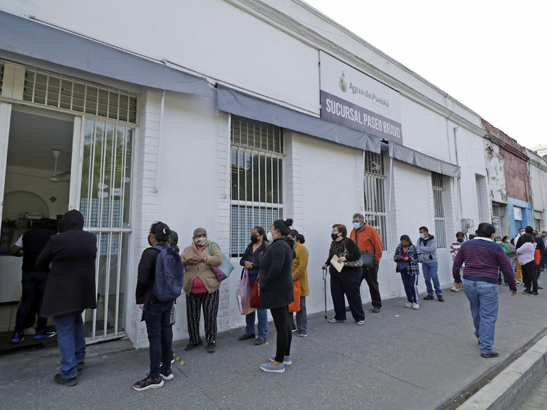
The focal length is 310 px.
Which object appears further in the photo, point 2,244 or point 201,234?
point 2,244

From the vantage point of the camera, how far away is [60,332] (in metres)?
3.12

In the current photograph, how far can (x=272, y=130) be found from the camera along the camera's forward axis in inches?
248

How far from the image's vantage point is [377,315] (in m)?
6.15

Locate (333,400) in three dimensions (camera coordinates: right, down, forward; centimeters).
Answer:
(56, 185, 299)

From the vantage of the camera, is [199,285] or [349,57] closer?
[199,285]

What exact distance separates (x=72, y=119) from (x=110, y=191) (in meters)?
1.15

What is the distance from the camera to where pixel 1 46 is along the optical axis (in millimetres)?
3341

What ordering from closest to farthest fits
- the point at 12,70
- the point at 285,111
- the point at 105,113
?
the point at 12,70 → the point at 105,113 → the point at 285,111

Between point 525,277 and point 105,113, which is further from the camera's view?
point 525,277

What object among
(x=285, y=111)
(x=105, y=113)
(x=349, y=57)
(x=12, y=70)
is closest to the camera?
(x=12, y=70)

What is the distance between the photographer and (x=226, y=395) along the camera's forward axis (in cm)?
303

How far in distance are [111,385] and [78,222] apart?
1.74m

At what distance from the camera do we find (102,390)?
305cm

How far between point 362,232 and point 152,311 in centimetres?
438

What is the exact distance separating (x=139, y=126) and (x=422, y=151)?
8.42m

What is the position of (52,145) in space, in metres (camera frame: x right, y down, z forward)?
(-4.47, -1.20, 6.18)

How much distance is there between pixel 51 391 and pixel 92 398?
19.1 inches

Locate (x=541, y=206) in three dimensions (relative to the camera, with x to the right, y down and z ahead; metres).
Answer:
(15.21, 0.10, 18.30)

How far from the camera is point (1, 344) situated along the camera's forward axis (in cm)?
409

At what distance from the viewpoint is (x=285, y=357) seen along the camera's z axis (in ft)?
12.2

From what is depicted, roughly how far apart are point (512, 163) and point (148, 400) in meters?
18.1

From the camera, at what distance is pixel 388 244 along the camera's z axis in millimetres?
8246
